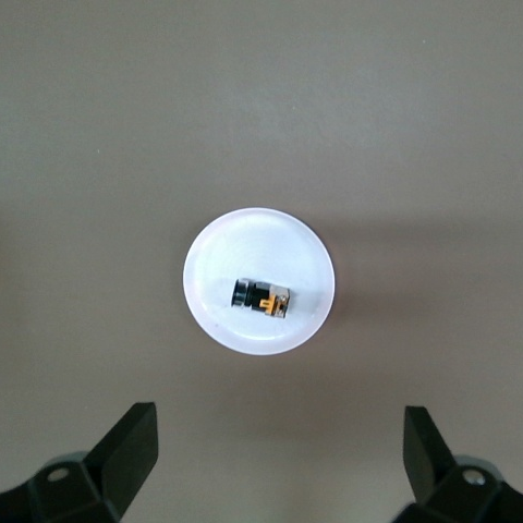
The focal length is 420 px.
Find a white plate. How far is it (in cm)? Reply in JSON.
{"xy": [267, 245], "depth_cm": 50.9}
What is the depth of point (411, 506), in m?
0.088
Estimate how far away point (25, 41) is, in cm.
47.7
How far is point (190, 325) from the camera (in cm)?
54.5
